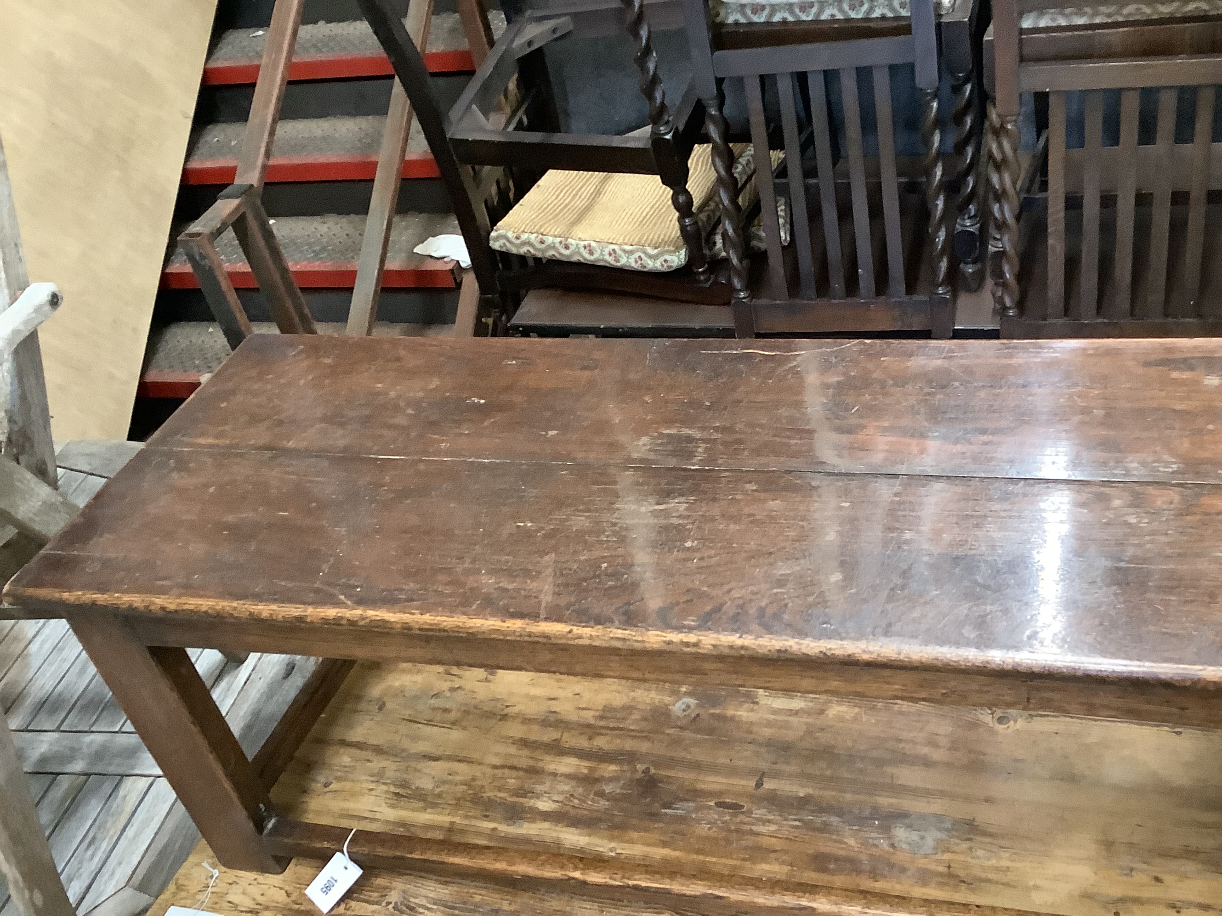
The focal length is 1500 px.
Looking at this photo, what's the depth of the chair back slat near <1196, 206>?
A. 4.95 m
B. 1.94 m
C. 7.92 m
D. 3.10 m
Answer: B
